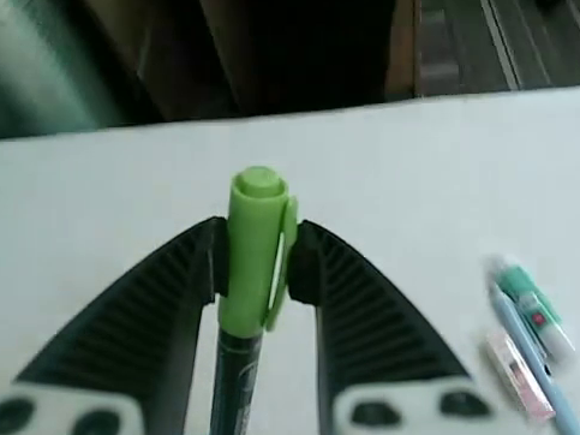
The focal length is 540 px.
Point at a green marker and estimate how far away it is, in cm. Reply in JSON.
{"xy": [263, 209], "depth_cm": 13.0}
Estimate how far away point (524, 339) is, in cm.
38.5
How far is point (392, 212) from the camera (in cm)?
47.2
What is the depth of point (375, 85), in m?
1.279
